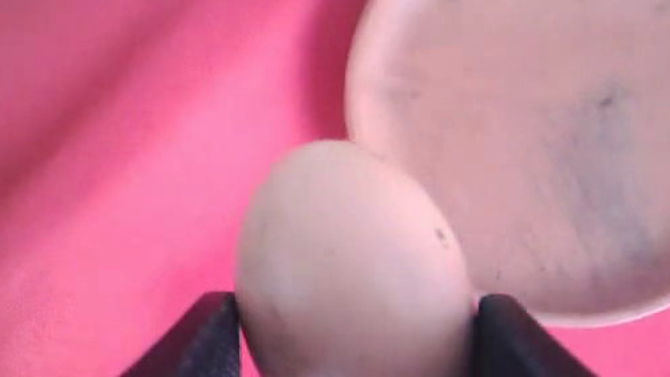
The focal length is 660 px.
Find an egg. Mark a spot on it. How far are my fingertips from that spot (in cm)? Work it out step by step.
Where the fingertips would meet: at (361, 343), depth ≈ 12.0 cm
Egg: at (357, 301), depth ≈ 10.5 cm
Ahead = object depth - fingertip depth = 10.5 - 12.0 = -1.5 cm
Right of the fingertips ≈ -0.1 cm
Down from the fingertips ≈ -1.1 cm
Distance = √(ahead² + right² + down²) = √((-1.5)² + (-0.1)² + (-1.1)²) = 1.9 cm
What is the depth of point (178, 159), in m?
0.234
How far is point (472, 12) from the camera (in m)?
0.234
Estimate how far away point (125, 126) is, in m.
0.235
